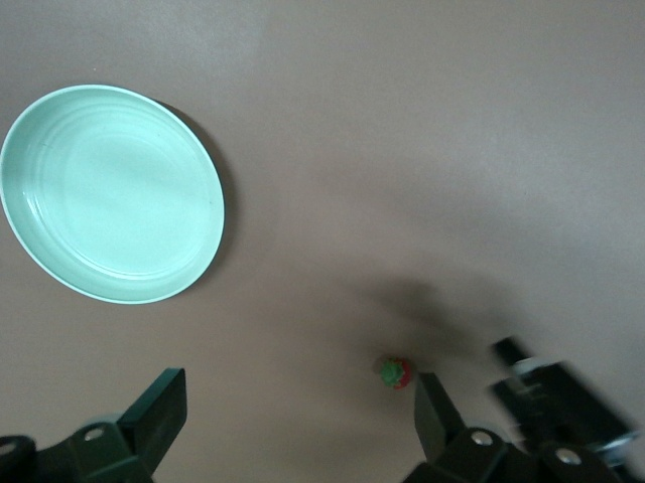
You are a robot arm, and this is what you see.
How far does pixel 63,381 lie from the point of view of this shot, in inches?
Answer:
17 inches
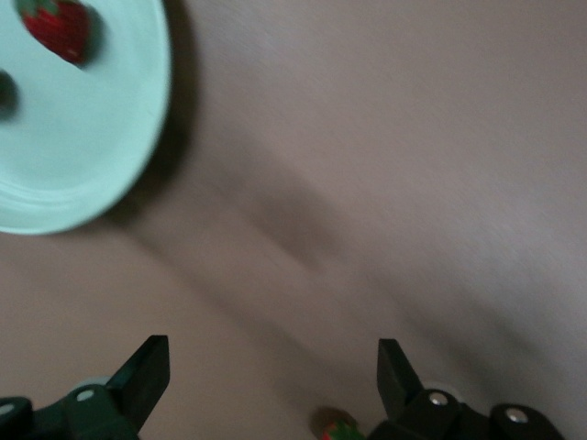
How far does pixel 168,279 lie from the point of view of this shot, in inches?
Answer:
9 inches
